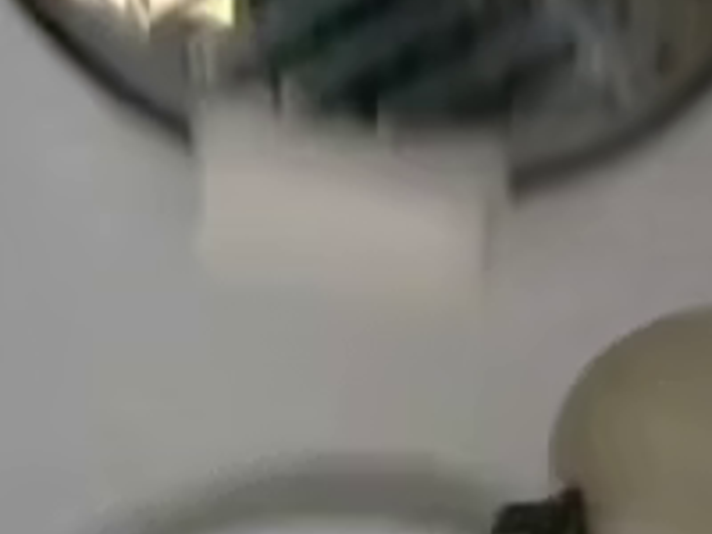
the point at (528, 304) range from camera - 20.5 inches.
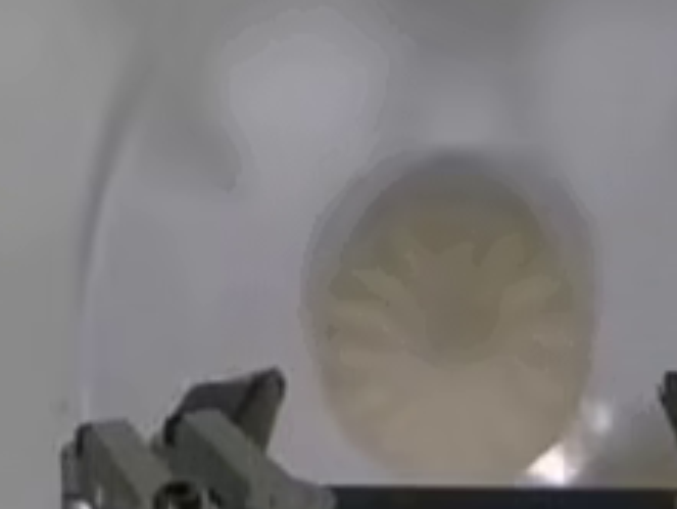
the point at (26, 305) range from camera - 12.2 inches.
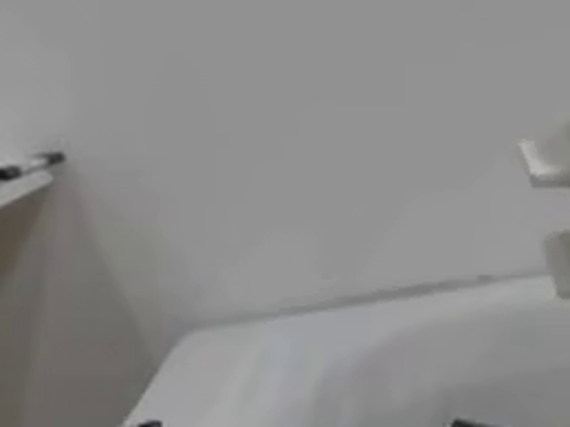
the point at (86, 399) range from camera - 32.8 inches.
